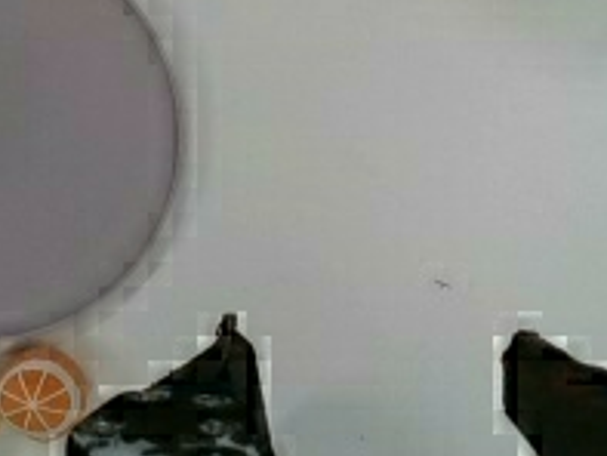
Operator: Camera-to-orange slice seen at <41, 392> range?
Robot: 52.5 cm.
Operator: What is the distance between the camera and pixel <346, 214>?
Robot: Approximately 56.7 cm.
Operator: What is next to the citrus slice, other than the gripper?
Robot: The large round greyish object is next to the citrus slice.
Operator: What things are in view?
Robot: A round greyish plate-like object, an orange slice, dark gripper fingers and a white surface
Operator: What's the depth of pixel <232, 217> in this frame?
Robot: It's about 55.5 cm away.
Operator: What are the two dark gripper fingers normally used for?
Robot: Grasping and holding objects
